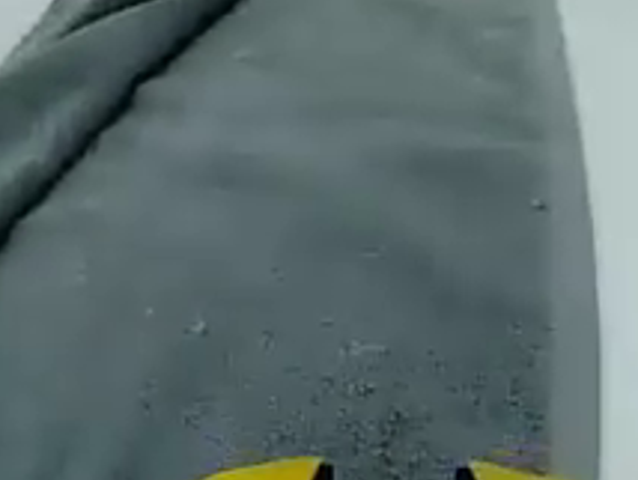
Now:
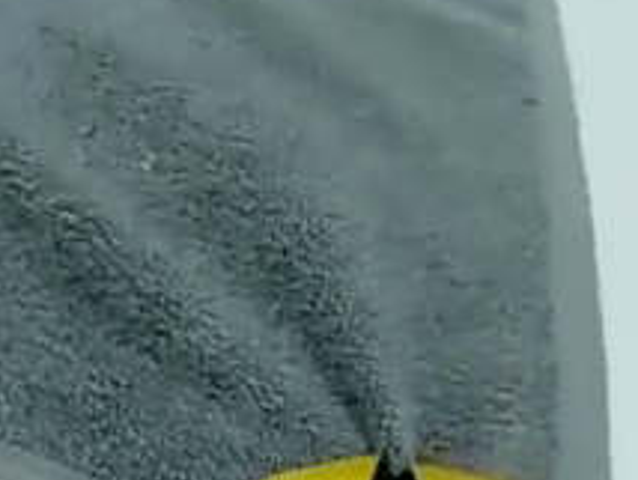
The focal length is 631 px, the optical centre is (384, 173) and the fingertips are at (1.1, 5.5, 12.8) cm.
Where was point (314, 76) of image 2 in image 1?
[379, 240]
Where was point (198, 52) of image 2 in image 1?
[289, 246]
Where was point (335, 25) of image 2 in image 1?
[379, 186]
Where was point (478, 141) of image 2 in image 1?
[507, 257]
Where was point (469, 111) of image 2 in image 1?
[501, 235]
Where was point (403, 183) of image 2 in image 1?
[448, 323]
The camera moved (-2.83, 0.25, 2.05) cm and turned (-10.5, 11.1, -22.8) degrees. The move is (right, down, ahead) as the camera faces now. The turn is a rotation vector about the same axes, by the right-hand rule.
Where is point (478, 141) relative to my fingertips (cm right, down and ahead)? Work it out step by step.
In image 1: (507, 257)
Lens distortion: small
Corrected for the turn = (507, 257) rotated by (10.5, -11.1, 22.8) degrees = (367, 159)
Shift in x = 367 − 478 = -111 px
Pixels from centre = 367 − 384 = -17 px
Depth = (focal length × move right − pixels from centre × move ahead) / shift = (631 × (-2.83) − (-17) × 2.05) / (-111) = (-1785.73 − (-34.85)) / (-111) = -1750.88 / (-111) = 15.8 cm
Right of the camera = (x − centre x) × depth / focal length = (478 − 384) × 15.8 / 631 = 2.4 cm
Down from the camera = (y − centre y) × depth / focal length = (141 − 173) × 15.8 / 631 = -0.8 cm
Offset = (right, down, depth) − fingertips = (2.4, -0.8, 15.8) − (1.1, 5.5, 12.8) = (1.3, -6.3, 3.0) cm
Between the fingers? no
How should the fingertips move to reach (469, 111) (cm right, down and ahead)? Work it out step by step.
In image 1: (501, 235)
Lens distortion: small
Corrected for the turn = (501, 235) rotated by (10.5, -11.1, 22.8) degrees = (370, 138)
Shift in x = 370 − 469 = -99 px
Pixels from centre = 370 − 384 = -14 px
Depth = (focal length × move right − pixels from centre × move ahead) / shift = (631 × (-2.83) − (-14) × 2.05) / (-99) = (-1785.73 − (-28.7)) / (-99) = -1757.03 / (-99) = 17.7 cm
Right of the camera = (x − centre x) × depth / focal length = (469 − 384) × 17.7 / 631 = 2.4 cm
Down from the camera = (y − centre y) × depth / focal length = (111 − 173) × 17.7 / 631 = -1.7 cm
Offset = (right, down, depth) − fingertips = (2.4, -1.7, 17.7) − (1.1, 5.5, 12.8) = (1.3, -7.2, 4.9) cm
Between the fingers? no
